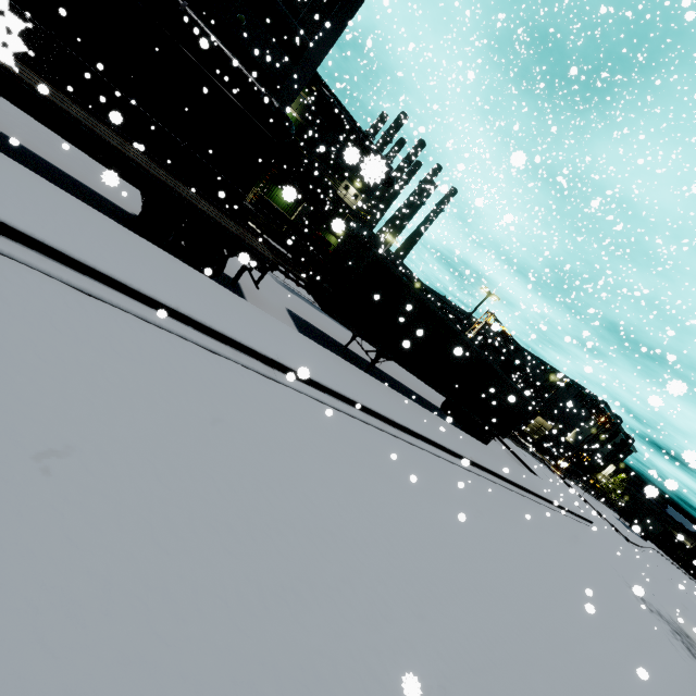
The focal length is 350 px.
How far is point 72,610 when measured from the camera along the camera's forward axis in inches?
85.0

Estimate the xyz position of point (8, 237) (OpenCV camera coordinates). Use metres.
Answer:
(-4.55, -1.48, 4.66)

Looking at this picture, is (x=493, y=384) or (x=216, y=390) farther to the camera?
(x=493, y=384)

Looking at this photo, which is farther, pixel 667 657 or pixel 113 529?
pixel 667 657

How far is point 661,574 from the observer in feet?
107

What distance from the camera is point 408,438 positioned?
10234mm

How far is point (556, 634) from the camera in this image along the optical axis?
6.66 m

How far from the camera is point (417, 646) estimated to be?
3.91m

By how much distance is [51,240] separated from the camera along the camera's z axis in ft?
16.1

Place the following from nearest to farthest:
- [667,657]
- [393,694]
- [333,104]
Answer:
[393,694], [667,657], [333,104]

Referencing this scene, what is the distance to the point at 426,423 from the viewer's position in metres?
12.8

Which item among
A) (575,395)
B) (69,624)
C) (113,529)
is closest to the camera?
(69,624)

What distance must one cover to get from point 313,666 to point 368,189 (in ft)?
149

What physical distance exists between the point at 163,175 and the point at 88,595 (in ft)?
32.3

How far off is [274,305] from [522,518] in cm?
1199

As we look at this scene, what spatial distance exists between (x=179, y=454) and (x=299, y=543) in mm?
1670

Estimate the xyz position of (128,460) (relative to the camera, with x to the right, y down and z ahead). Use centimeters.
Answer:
(-207, 106, 329)

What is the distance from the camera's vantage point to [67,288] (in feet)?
15.8

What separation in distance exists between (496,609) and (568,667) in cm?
166

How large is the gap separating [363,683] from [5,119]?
1443 cm

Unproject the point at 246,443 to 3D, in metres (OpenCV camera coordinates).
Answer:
(-1.40, 1.31, 4.78)

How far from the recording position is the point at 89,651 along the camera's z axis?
2062 millimetres

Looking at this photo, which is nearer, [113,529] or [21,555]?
[21,555]
